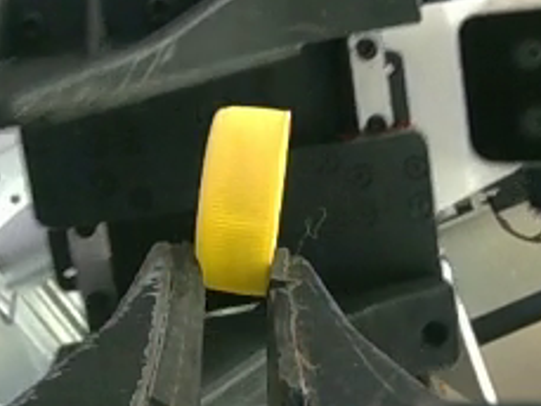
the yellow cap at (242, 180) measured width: 12 millimetres
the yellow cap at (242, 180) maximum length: 27 millimetres
